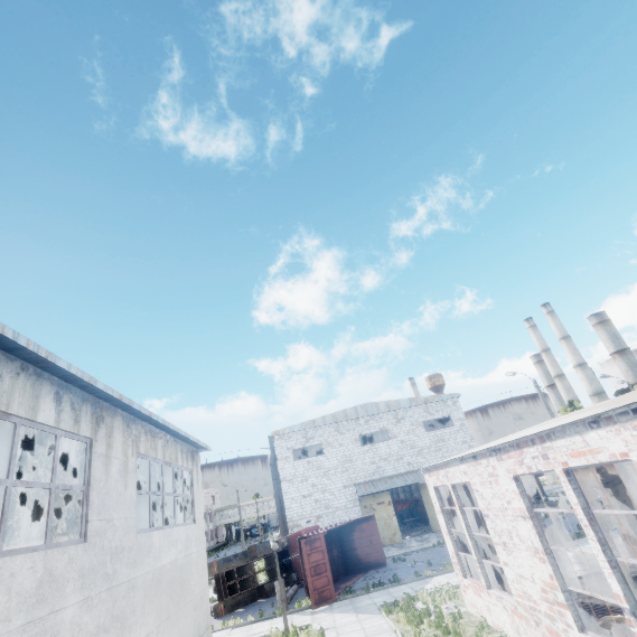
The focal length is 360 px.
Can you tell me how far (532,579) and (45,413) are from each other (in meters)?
11.8

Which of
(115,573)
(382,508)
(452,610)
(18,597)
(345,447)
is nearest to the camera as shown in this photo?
(18,597)

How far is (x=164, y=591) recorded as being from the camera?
10134 millimetres

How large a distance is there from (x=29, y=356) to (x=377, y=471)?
31.4 m

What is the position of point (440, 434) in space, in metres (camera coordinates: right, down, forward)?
(11.57, 11.30, 34.33)

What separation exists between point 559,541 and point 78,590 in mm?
23374

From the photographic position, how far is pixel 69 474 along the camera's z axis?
15876 mm

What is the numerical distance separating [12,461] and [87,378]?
214 centimetres

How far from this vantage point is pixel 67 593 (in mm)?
6245

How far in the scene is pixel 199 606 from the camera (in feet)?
42.1

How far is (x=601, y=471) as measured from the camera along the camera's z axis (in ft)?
33.3

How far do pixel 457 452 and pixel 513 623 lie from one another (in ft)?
81.4

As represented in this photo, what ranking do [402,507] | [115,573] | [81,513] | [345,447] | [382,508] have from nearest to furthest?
[81,513] < [115,573] < [382,508] < [345,447] < [402,507]

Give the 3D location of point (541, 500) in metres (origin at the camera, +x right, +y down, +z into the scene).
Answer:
(21.90, 18.20, 35.65)

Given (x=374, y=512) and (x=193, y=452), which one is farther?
(x=374, y=512)

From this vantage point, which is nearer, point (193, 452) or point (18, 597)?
point (18, 597)

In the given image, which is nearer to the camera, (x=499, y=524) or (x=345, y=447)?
(x=499, y=524)

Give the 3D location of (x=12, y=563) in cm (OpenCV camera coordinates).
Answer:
(-466, 376, 522)

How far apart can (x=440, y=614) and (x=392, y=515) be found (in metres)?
18.0

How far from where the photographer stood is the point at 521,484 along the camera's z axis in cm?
895

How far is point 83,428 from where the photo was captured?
772 centimetres

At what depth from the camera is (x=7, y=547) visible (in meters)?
14.5

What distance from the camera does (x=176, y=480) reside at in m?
15.9
